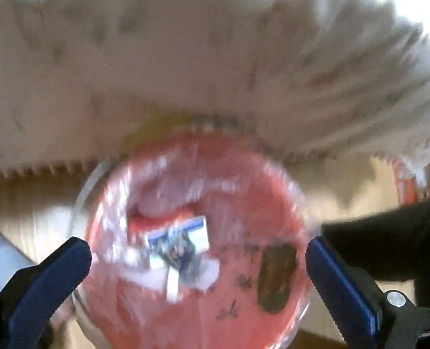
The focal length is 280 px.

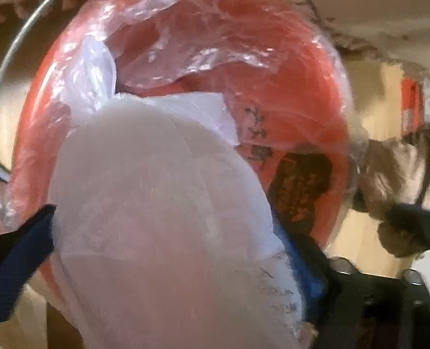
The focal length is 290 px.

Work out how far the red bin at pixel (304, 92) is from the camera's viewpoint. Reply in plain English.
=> Approximately 27.2 cm.
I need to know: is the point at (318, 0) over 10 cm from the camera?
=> yes
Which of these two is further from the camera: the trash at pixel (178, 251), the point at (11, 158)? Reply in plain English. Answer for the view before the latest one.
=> The trash at pixel (178, 251) is the more distant one.
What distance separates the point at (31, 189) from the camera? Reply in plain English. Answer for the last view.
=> That's 13.9 cm.
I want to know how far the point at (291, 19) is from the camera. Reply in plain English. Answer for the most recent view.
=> 20.8 cm, roughly.
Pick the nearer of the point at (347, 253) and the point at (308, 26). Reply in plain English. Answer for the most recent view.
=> The point at (308, 26) is the nearer one.
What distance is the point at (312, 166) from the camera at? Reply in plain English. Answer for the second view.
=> That's 30.2 cm.
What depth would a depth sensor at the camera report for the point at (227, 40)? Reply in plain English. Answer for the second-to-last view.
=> The camera is 14.6 cm from the point at (227, 40).
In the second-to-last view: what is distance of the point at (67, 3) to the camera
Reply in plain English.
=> Maybe 9.0 cm.
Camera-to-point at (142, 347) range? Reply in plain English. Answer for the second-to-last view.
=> 28.7 cm or so.
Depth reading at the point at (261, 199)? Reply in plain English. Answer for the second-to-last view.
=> Estimated at 40.4 cm.
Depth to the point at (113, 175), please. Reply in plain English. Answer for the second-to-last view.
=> Maybe 28.8 cm.
